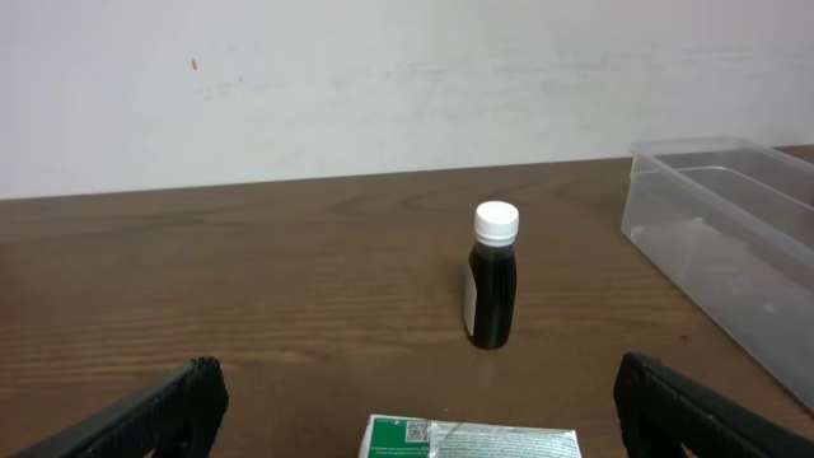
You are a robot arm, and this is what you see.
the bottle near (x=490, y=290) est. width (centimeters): 3.5
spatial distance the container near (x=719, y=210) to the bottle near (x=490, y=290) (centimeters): 18.9
